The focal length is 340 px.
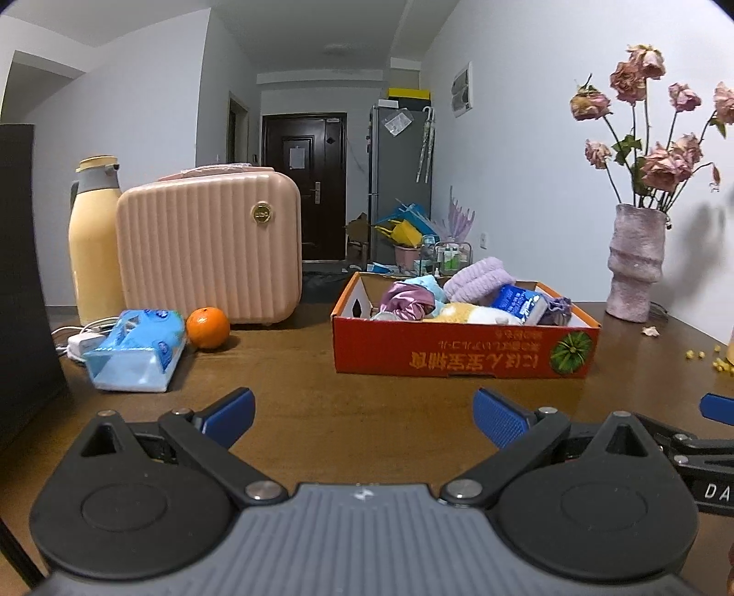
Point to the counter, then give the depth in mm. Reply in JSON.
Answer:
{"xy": [367, 404], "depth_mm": 335}

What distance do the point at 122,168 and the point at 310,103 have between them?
111.62 inches

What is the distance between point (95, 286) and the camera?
0.462 metres

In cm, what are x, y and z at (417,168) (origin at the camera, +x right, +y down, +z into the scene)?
(47.0, -124.0, 290.3)

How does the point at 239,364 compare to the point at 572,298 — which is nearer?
the point at 239,364

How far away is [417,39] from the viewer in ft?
8.340

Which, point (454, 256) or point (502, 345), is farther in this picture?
point (454, 256)

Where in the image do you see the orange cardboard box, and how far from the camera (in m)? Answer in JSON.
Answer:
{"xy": [464, 355], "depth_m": 0.369}

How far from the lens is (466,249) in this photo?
2.062 metres

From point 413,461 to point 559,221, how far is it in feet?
4.039

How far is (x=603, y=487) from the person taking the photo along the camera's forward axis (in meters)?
0.050

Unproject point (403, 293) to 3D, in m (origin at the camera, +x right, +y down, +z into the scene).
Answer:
(0.049, -0.017, 0.435)

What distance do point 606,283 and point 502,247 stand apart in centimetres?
79.9

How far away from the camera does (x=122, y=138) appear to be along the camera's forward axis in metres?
2.098

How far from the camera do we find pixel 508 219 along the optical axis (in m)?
1.574

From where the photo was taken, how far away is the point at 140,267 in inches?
17.79

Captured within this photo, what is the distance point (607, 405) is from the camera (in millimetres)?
306

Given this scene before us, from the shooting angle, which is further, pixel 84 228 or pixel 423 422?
pixel 84 228

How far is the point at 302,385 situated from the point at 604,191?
3.557 ft
